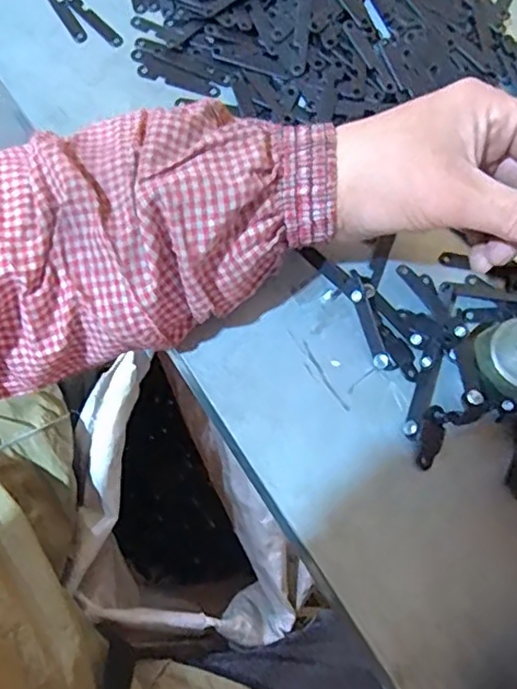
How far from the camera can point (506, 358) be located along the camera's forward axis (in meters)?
0.34

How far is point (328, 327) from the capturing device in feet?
1.13

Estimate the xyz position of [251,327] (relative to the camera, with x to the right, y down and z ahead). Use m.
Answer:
(-0.004, -0.009, 0.337)

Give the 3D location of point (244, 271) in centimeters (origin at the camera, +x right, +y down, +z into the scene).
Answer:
(-0.7, -3.4, 29.1)

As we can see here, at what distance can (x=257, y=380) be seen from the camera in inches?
12.90

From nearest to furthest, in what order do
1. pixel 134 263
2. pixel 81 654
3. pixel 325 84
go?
pixel 134 263
pixel 325 84
pixel 81 654

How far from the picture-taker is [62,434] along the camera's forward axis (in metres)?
0.58

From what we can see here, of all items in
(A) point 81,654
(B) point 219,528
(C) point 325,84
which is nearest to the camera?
(C) point 325,84

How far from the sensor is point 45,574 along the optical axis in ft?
1.50

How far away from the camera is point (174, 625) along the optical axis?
0.56 m

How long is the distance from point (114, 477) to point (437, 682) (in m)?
0.37

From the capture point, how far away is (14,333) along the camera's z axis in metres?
0.29

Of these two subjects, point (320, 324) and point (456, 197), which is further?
point (320, 324)

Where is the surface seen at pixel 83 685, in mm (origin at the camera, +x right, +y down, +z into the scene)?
(-119, 232, 407)

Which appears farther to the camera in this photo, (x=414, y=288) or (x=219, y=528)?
(x=219, y=528)

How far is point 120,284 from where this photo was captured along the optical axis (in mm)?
273

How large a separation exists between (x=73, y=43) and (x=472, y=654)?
0.41m

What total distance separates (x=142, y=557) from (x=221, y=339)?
0.58m

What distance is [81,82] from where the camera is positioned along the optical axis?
14.80 inches

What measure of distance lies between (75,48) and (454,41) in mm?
235

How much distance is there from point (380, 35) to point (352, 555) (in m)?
0.30

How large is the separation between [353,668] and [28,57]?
50.3cm

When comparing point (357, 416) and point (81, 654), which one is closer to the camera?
point (357, 416)
